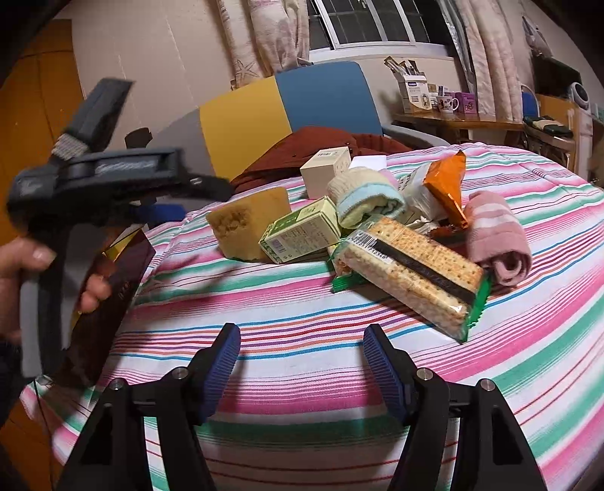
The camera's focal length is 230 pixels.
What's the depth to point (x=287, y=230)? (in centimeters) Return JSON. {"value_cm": 19.2}
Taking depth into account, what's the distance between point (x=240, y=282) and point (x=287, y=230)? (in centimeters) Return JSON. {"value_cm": 6.7}
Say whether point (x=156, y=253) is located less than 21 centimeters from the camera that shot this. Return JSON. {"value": false}
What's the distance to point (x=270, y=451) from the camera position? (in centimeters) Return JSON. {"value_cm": 8.9}
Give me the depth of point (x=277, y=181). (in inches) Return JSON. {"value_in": 17.9}
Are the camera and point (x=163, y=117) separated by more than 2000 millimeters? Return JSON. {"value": false}
